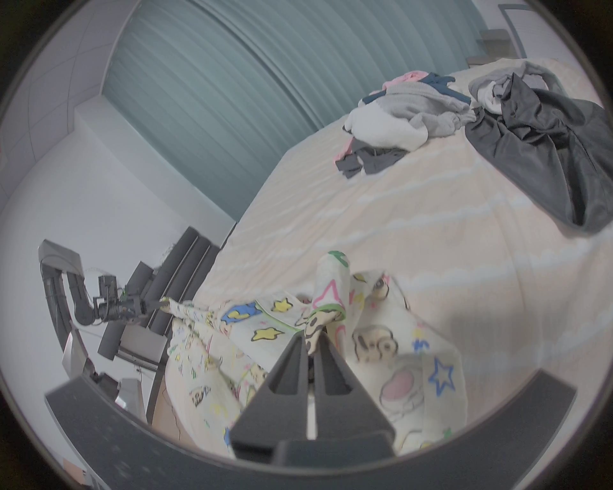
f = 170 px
How far is pixel (x=388, y=339) located from pixel (x=189, y=128)? [m] A rough figure will do.
Answer: That's roughly 2.1 meters.
Is pixel (x=189, y=128) further away from the camera than pixel (x=215, y=194)? Return a boolean.
Answer: False
how much further is pixel (x=177, y=213) than pixel (x=268, y=111) from the cam
[m] A rough figure will do.
Answer: About 0.5 meters.
What's the distance between pixel (x=215, y=194) and pixel (x=177, y=213)? [m] A rough figure will do.
Answer: I'd say 0.5 meters.
